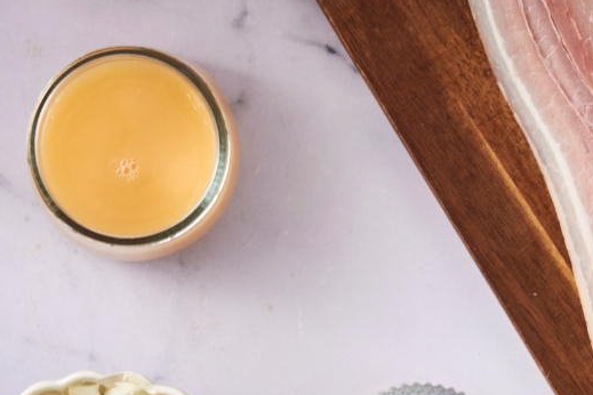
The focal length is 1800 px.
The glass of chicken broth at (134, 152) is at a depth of 58.4 cm.
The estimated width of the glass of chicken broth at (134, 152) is 6.7 cm.
